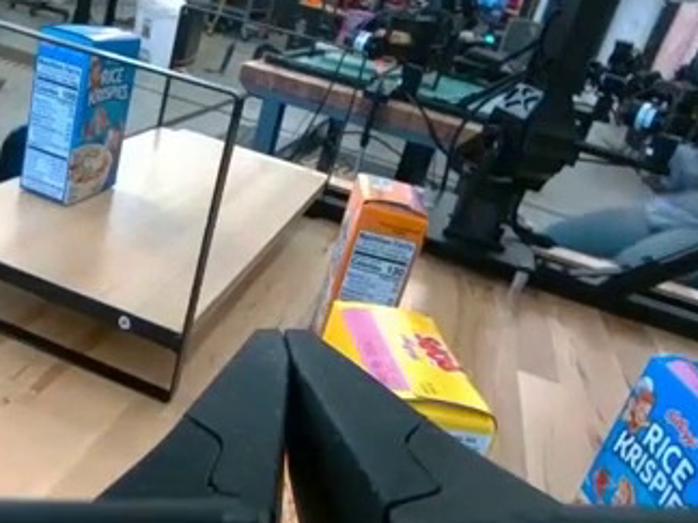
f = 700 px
### What's the camera's distance to the point at x=154, y=175?
591 millimetres.

### What's nearer the camera in this picture, the point at x=87, y=401 or the point at x=233, y=472?
The point at x=233, y=472.

### The point at x=227, y=13 — depth?
3746 millimetres.

